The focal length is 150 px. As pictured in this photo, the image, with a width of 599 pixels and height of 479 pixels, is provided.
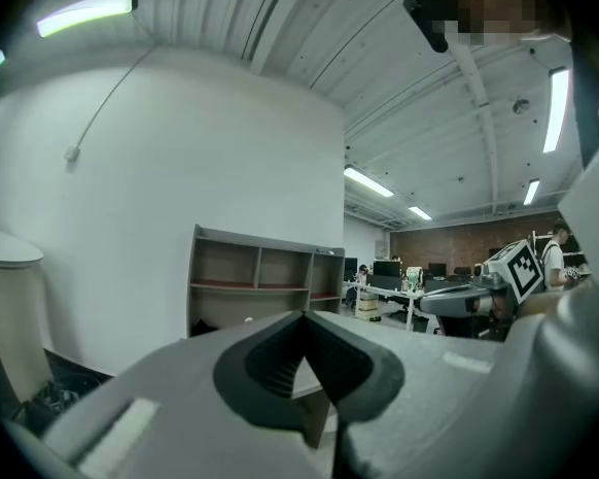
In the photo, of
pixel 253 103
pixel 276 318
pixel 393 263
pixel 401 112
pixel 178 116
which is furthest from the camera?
pixel 393 263

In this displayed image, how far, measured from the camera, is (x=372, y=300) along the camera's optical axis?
3.069 meters

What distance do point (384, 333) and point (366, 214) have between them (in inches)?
197.09

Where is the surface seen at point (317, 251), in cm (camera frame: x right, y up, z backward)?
(11.5, -7.9, -98.2)

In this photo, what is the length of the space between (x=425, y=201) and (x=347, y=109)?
3.422 m

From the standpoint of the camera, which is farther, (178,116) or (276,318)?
(178,116)

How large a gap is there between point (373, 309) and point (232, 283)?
10.869 feet

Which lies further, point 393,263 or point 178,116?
point 393,263

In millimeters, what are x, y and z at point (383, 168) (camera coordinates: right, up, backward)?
(1501, 1265, -2414)

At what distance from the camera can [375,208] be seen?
400.2 centimetres

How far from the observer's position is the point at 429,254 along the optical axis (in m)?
4.284

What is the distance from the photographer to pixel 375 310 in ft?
10.181

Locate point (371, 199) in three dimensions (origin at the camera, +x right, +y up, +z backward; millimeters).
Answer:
(1877, 1048, -3771)

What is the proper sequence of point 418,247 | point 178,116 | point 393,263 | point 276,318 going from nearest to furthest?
point 276,318
point 178,116
point 393,263
point 418,247

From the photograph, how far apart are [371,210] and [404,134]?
2.921 m

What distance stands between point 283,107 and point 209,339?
4.717 feet

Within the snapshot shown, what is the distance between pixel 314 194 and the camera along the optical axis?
3.541ft

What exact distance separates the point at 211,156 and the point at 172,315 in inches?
35.03

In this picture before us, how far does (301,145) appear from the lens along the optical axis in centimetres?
104.9

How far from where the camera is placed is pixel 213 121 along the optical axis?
0.750 meters

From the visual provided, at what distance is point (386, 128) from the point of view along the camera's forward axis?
1556mm

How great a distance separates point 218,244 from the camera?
2.510 ft
